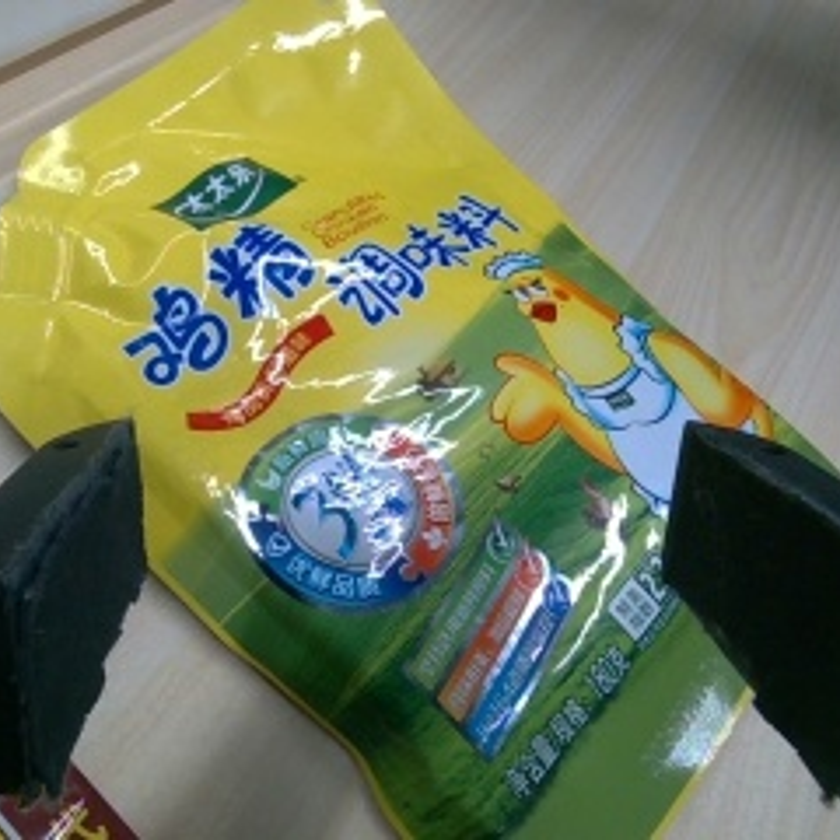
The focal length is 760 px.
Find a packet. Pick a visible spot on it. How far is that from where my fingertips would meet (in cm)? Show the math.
Where the fingertips would meet: at (404, 470), depth ≈ 11.4 cm
Packet: at (295, 281), depth ≈ 17.3 cm
Ahead = object depth − fingertip depth = 17.3 − 11.4 = 5.9 cm
Right of the fingertips ≈ -2.0 cm
Down from the fingertips ≈ -3.9 cm
Straight-line distance = √(ahead² + right² + down²) = √(5.9² + (-2.0)² + (-3.9)²) = 7.3 cm
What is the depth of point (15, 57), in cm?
21.2
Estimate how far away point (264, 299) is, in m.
0.170
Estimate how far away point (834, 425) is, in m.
0.211
